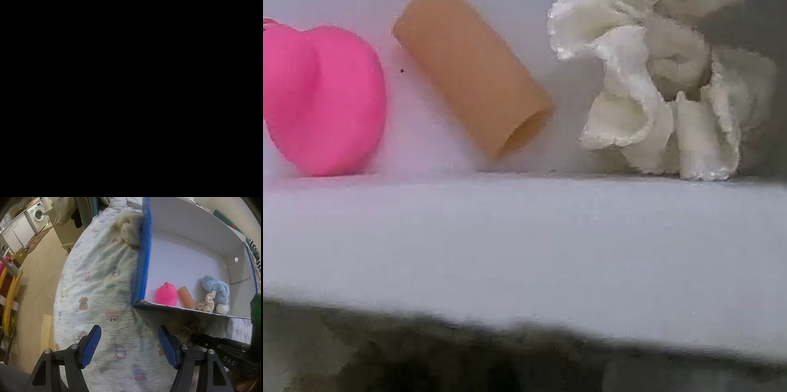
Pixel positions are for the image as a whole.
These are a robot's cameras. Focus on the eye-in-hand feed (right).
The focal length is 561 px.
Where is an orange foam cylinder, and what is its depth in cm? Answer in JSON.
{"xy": [473, 70], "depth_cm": 14.1}
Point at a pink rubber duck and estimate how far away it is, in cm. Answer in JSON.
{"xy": [309, 98], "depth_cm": 14.9}
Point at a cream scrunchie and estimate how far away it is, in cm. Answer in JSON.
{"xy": [658, 66], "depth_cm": 9.7}
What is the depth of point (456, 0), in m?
0.144
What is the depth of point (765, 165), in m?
0.111
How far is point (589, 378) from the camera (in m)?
0.128
